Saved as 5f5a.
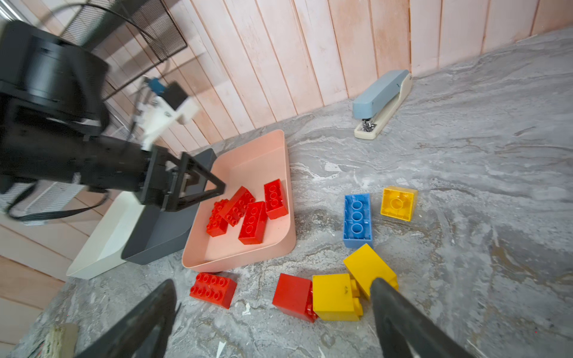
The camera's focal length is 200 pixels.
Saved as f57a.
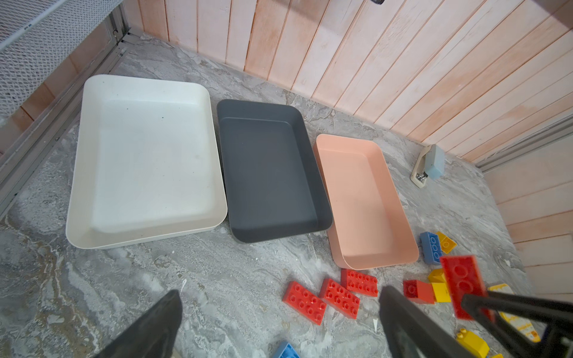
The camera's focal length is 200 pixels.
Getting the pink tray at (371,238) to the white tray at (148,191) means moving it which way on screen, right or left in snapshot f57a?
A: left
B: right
A

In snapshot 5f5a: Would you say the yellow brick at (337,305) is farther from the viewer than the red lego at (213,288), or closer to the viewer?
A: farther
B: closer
B

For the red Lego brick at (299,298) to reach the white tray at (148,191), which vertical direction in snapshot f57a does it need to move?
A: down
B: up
B

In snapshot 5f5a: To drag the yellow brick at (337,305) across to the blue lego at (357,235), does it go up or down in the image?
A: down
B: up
B

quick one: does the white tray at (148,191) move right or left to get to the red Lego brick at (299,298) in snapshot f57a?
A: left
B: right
B

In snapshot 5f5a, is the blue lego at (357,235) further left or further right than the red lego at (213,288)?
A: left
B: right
B

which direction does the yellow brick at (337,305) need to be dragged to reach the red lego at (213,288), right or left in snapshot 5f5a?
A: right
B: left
B

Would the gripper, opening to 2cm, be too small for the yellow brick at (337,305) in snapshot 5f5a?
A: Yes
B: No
A

